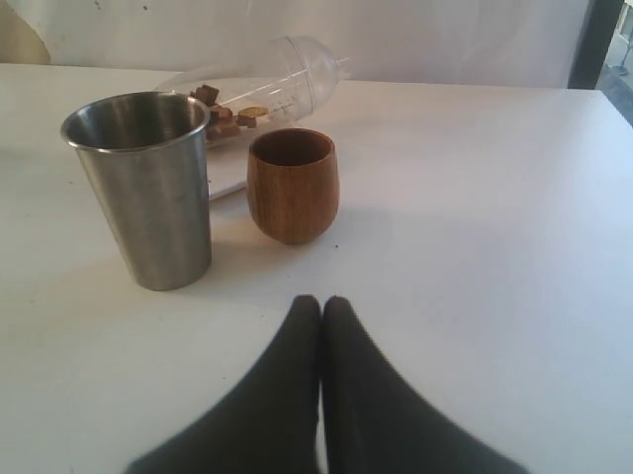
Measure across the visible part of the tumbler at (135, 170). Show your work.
Real size ≈ 13.4 cm
Endpoints: (134, 93), (138, 283)
Size in pixels = sqrt((138 - 134)^2 + (283 - 93)^2) = 190 px
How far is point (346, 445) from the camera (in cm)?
6.1
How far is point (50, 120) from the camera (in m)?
0.60
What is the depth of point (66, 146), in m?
0.55
